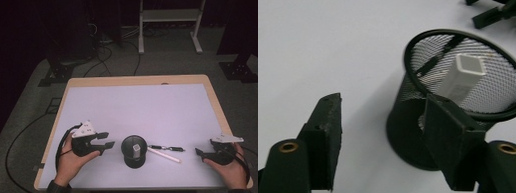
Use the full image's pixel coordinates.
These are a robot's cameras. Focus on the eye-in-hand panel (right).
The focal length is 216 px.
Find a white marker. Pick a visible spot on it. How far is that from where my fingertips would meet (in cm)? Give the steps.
Where the fingertips would meet: pixel (383, 110), depth ~ 11.4 cm
White marker: pixel (461, 76), depth ~ 15.7 cm
Forward = object depth - fingertip depth = 15.7 - 11.4 = 4.3 cm
Right of the fingertips ~ 6.1 cm
Down from the fingertips ~ -2.2 cm
Distance = sqrt(forward**2 + right**2 + down**2) = sqrt(4.3**2 + 6.1**2 + (-2.2)**2) = 7.8 cm
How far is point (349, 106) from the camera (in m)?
0.242
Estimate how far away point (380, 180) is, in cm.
19.4
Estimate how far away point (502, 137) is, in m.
0.235
